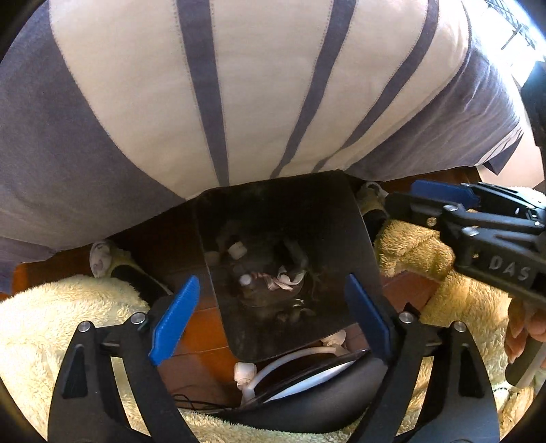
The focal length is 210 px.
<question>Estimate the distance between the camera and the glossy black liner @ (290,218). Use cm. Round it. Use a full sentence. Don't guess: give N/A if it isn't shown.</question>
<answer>The glossy black liner @ (290,218) appears at a camera distance of 23 cm.</answer>
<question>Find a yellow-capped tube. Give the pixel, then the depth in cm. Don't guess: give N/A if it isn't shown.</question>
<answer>N/A</answer>
